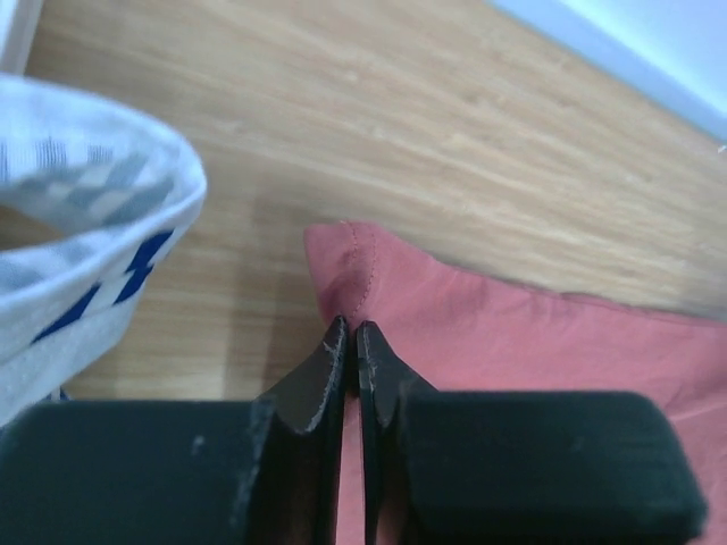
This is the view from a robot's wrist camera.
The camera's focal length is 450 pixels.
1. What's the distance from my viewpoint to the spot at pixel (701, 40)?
27.8cm
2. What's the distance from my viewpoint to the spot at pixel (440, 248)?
22.7cm
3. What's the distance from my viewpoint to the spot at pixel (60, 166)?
9.1cm
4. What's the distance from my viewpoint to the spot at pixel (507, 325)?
24.3cm
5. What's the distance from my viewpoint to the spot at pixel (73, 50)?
14.8cm
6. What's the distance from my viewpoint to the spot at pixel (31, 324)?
8.7cm
